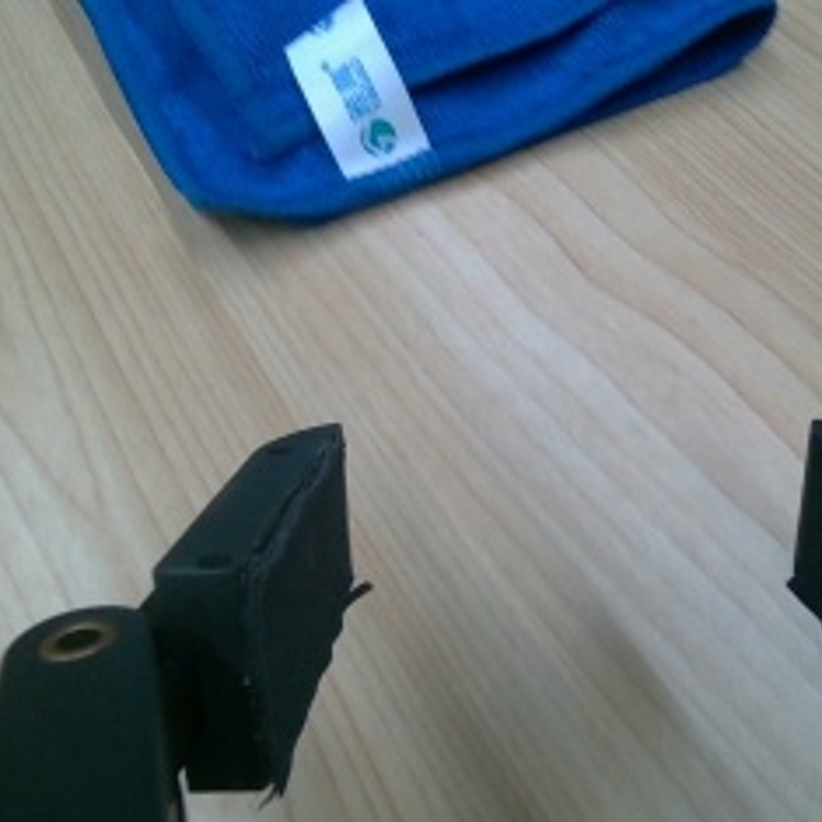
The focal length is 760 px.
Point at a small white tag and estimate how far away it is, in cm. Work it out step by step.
Pixel: (348, 78)
Edge pixels: (312, 112), (397, 70)
Size in the image = sqrt((397 - 312)^2 + (112 - 70)^2) = 95 px
Actual size ≈ 2.1 cm
Depth = focal length * actual size / size in the image = 760 * 2.1 / 95 = 16.8 cm
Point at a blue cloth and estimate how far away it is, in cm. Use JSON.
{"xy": [522, 68], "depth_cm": 18.8}
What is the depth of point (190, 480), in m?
0.14
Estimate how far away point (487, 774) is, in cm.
12.0
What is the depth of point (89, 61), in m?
0.18
